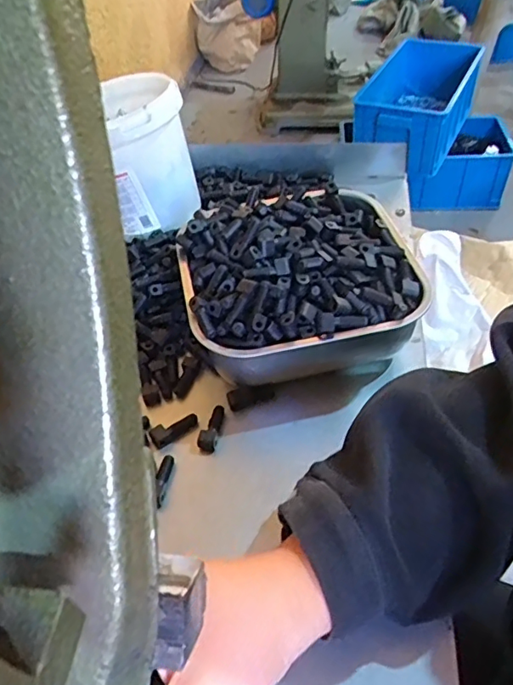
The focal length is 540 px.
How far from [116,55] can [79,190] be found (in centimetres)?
231.1

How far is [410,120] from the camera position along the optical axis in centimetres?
163.0

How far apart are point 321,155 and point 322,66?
6.954 ft

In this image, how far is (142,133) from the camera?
461 millimetres

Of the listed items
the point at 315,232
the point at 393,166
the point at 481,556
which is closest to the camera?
the point at 481,556

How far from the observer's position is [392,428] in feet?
0.987

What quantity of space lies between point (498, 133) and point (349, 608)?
205.7 centimetres

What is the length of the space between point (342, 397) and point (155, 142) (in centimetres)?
27.3

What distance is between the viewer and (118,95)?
0.542m

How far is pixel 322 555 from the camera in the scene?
9.99 inches

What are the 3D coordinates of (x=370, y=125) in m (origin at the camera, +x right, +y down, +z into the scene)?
(0.359, -0.682, 1.710)

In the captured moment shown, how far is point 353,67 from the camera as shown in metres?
2.542

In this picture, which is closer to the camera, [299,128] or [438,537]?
[438,537]

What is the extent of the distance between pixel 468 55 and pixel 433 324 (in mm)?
972

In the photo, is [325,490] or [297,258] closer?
[325,490]

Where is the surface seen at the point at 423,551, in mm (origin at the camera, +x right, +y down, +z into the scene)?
(82, 103, 268)

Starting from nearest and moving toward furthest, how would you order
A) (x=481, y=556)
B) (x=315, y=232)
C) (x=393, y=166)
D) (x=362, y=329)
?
(x=481, y=556) < (x=362, y=329) < (x=315, y=232) < (x=393, y=166)

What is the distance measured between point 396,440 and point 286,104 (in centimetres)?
265.2

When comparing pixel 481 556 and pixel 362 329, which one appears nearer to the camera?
pixel 481 556

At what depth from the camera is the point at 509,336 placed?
0.333 meters

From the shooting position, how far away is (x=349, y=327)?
0.375 metres

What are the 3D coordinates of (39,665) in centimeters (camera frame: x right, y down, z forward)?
(-3.4, 5.1, 8.6)

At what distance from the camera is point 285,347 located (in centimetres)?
36.9
